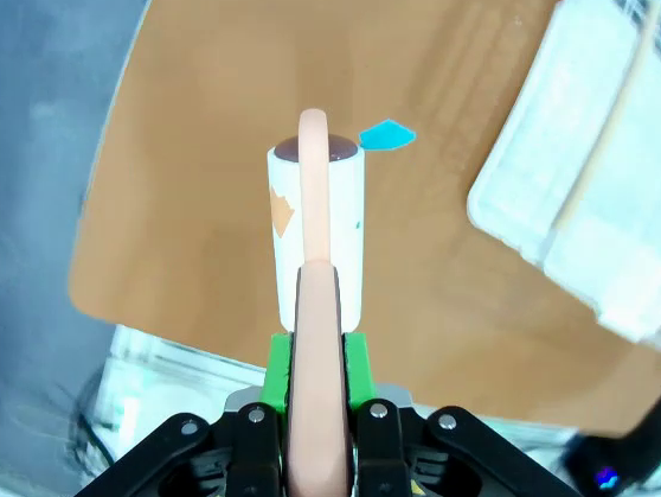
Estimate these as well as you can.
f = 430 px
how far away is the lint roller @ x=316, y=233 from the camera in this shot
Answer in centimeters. 15.6
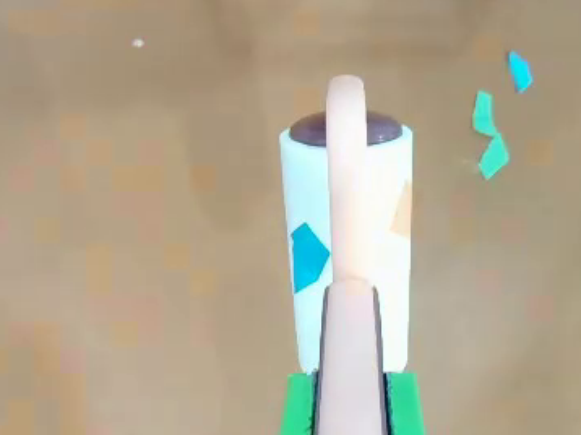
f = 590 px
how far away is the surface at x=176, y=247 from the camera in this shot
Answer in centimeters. 33.7
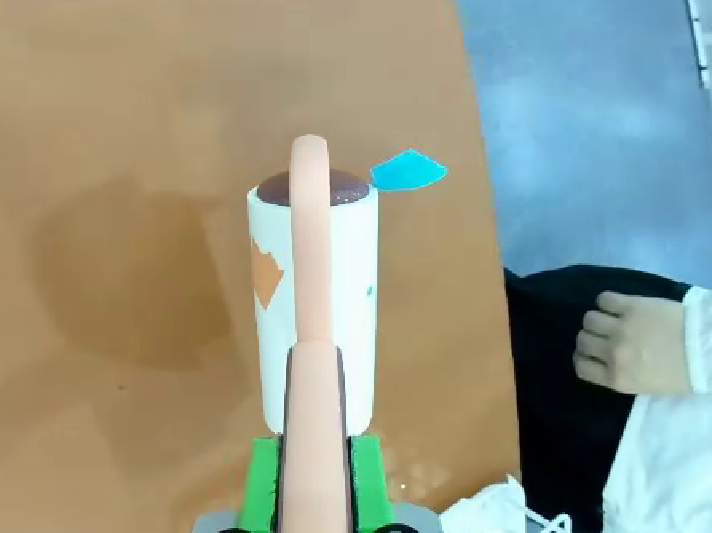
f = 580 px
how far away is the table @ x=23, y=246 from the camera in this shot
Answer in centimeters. 21.5
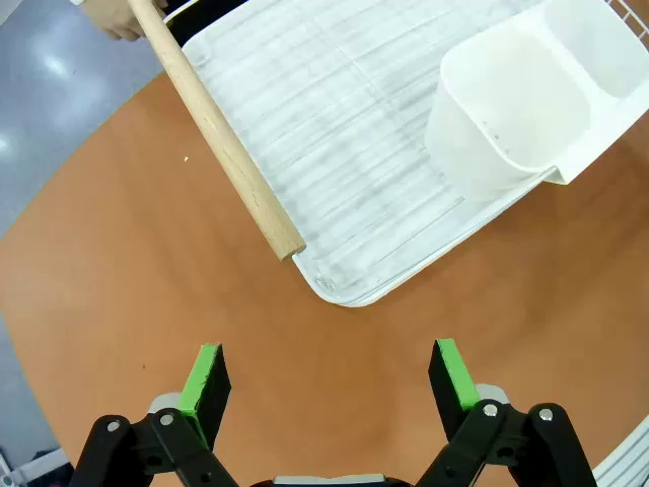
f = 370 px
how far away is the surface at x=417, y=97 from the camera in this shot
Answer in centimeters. 30.0
